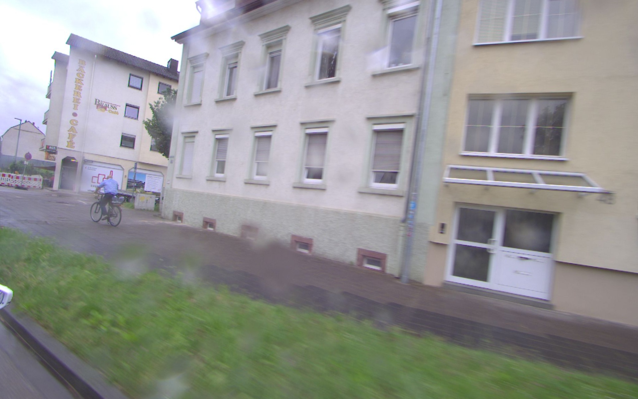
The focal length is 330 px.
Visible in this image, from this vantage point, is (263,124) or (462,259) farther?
(263,124)

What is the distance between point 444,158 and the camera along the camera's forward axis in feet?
27.2

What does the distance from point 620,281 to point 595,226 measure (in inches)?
47.5

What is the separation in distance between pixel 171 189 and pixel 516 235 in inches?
586

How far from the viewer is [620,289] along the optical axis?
689 cm

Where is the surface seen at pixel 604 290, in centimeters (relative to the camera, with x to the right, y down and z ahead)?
(607, 168, 699)

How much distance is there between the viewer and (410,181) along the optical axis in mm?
8806

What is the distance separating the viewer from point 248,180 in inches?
505

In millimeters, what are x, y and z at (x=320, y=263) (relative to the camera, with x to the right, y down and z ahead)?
(6, 1493, 9270)

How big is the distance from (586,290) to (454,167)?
3.78 meters

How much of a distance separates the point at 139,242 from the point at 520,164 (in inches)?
386

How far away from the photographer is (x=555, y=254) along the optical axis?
24.5ft

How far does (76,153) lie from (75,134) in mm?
1584

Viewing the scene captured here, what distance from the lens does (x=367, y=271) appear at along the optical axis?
9036 millimetres

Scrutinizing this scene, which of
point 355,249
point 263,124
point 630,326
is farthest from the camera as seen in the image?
point 263,124

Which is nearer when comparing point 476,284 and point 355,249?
point 476,284

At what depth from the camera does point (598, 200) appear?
23.0 feet

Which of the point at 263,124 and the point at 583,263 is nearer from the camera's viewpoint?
the point at 583,263

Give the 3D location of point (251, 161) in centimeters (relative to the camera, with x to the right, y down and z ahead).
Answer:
(-273, -179, 1288)

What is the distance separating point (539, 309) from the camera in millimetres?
7220

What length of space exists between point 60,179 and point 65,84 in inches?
374

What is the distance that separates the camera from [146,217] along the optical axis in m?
16.4

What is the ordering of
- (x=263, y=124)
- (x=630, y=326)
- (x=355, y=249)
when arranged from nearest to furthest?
(x=630, y=326), (x=355, y=249), (x=263, y=124)
